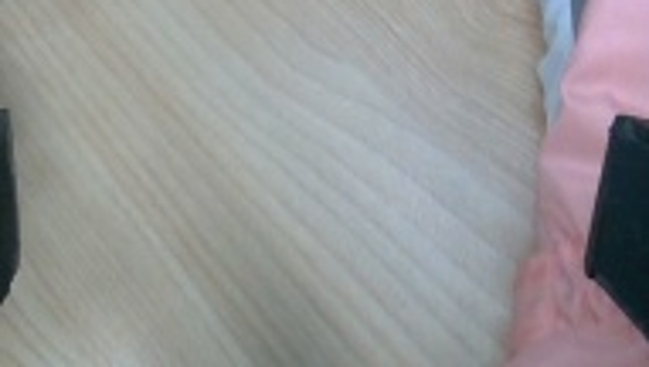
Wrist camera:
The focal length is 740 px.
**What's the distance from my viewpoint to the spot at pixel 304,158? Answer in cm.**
20.9

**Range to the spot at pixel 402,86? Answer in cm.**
21.9

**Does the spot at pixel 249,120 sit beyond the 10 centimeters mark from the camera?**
Yes.

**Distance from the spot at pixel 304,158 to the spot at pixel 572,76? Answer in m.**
0.074

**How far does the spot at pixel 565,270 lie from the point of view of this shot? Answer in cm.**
15.3

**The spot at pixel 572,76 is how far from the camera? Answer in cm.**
16.8

